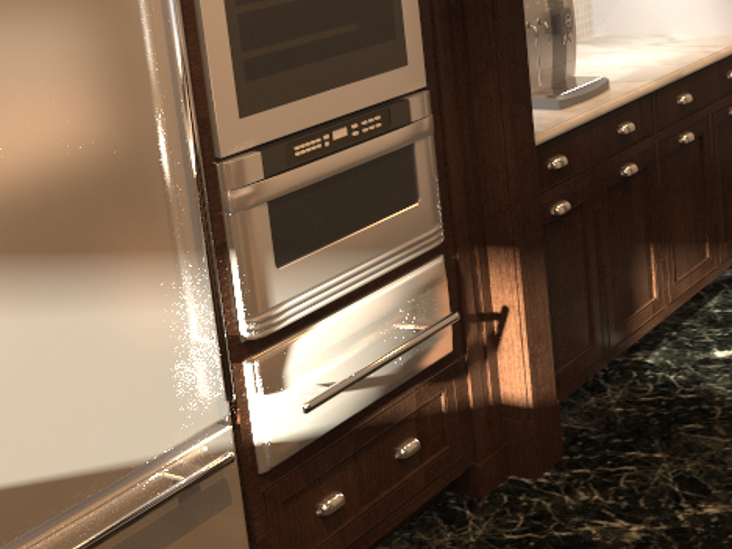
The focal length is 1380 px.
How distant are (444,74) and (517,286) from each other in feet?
2.02

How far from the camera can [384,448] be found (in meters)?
3.40

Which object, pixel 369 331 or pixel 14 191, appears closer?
pixel 14 191

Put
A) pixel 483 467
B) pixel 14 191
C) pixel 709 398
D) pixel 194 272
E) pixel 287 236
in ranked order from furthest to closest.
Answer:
pixel 709 398
pixel 483 467
pixel 287 236
pixel 194 272
pixel 14 191

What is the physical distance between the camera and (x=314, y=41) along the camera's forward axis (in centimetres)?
301

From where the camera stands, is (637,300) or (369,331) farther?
(637,300)

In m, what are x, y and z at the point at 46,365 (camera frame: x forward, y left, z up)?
(2.50, 0.57, -0.16)

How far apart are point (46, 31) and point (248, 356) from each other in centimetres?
86

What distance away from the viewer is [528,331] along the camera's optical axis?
3705mm

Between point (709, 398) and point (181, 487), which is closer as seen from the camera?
point (181, 487)

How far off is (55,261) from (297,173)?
647 mm

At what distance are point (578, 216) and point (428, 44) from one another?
927mm

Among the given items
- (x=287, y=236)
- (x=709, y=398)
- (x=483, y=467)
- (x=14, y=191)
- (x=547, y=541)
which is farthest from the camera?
(x=709, y=398)

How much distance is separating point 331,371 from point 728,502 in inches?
45.3

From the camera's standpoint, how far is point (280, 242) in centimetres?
296

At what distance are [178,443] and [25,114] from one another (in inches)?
29.9

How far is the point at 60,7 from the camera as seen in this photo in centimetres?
244

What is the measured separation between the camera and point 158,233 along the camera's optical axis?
270 cm

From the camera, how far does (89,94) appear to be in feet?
8.27

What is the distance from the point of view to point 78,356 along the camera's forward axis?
2.56 metres

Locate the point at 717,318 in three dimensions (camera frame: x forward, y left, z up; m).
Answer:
(4.83, -1.24, -0.16)

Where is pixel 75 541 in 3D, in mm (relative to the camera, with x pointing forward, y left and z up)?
(2604, 528, -486)

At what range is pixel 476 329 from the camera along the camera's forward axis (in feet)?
12.0
